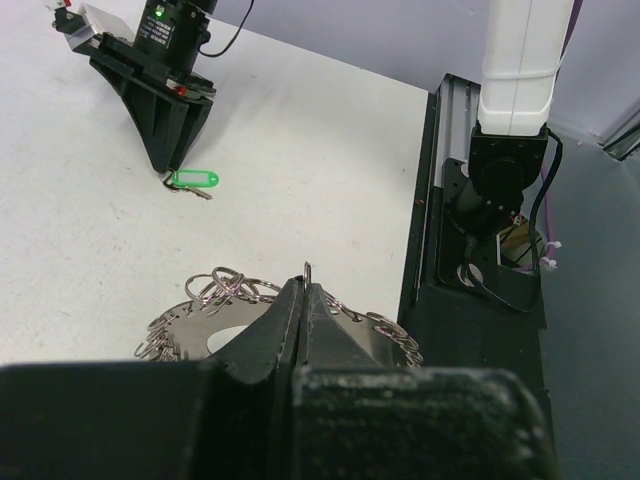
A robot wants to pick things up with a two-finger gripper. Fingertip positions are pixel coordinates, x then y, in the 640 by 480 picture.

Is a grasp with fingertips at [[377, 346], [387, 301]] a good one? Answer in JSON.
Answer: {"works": true}

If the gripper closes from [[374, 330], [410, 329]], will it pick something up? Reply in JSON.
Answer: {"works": false, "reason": "slips"}

